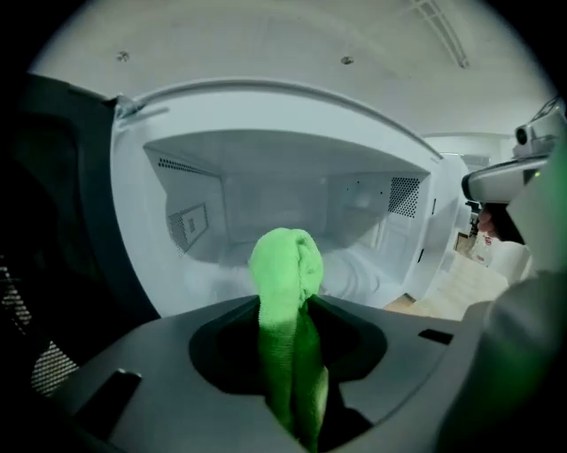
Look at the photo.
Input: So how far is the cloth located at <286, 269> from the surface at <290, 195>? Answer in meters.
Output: Approximately 0.268 meters.
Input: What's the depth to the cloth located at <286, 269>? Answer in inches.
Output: The cloth located at <286, 269> sits about 3.3 inches away.
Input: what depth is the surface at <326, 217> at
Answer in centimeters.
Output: It's roughly 36.8 centimeters from the lens.
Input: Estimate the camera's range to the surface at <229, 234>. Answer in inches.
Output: 12.3 inches or so.
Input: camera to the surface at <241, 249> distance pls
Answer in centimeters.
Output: Around 29.5 centimeters.
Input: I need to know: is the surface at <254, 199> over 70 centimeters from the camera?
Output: No.
